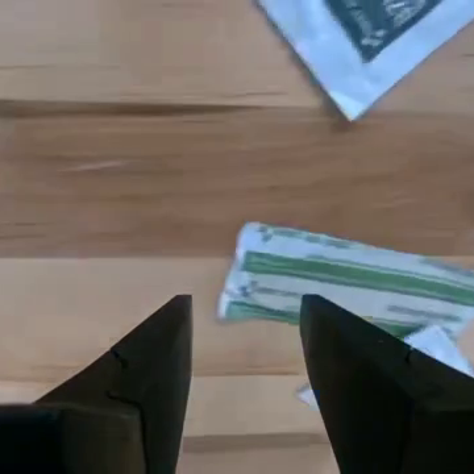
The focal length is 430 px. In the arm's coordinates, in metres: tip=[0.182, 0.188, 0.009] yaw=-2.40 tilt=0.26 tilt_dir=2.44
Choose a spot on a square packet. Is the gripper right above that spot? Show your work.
Square packet: at (360, 40)
Going straight down, the gripper lands at: (245, 259)
Error right in the image ≈ 0.022 m
Error up in the image ≈ 0.060 m
Image right, in the arm's axes = (cos(yaw), sin(yaw)) = (cos(-2.40), sin(-2.40)) = (-0.737, -0.675)
Image up, in the arm's axes = (-sin(yaw), cos(yaw)) = (0.675, -0.737)
Move = error right × image right + error up × image up = 0.022 × (-0.737, -0.675) + 0.060 × (0.675, -0.737) = (0.024, -0.059) m
Goal = tip + move = (0.182, 0.188) + (0.024, -0.059) = (0.206, 0.129) m
Distance to move = √(0.024² + (-0.059)²) = 0.064 m
Lined up (within 0.02 m)? 0.064 ≥ 0.02, so no
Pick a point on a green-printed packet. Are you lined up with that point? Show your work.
Green-printed packet: at (410, 291)
Going straight down, the gripper lands at: (245, 259)
Error right in the image ≈ 0.054 m
Error up in the image ≈ -0.015 m
Image right, in the arm's axes = (cos(yaw), sin(yaw)) = (cos(-2.40), sin(-2.40)) = (-0.737, -0.675)
Image up, in the arm's axes = (-sin(yaw), cos(yaw)) = (0.675, -0.737)
Move = error right × image right + error up × image up = 0.054 × (-0.737, -0.675) + (-0.015) × (0.675, -0.737) = (-0.050, -0.025) m
Goal = tip + move = (0.182, 0.188) + (-0.050, -0.025) = (0.132, 0.163) m
Distance to move = √((-0.050)² + (-0.025)²) = 0.056 m
Lined up (within 0.02 m)? 0.056 ≥ 0.02, so no
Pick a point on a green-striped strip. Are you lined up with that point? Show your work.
Green-striped strip: at (349, 275)
Going straight down, the gripper lands at: (245, 259)
Error right in the image ≈ 0.032 m
Error up in the image ≈ -0.008 m
Image right, in the arm's axes = (cos(yaw), sin(yaw)) = (cos(-2.40), sin(-2.40)) = (-0.737, -0.675)
Image up, in the arm's axes = (-sin(yaw), cos(yaw)) = (0.675, -0.737)
Move = error right × image right + error up × image up = 0.032 × (-0.737, -0.675) + (-0.008) × (0.675, -0.737) = (-0.029, -0.016) m
Goal = tip + move = (0.182, 0.188) + (-0.029, -0.016) = (0.153, 0.172) m
Distance to move = √((-0.029)² + (-0.016)²) = 0.033 m
Lined up (within 0.02 m)? 0.033 ≥ 0.02, so no
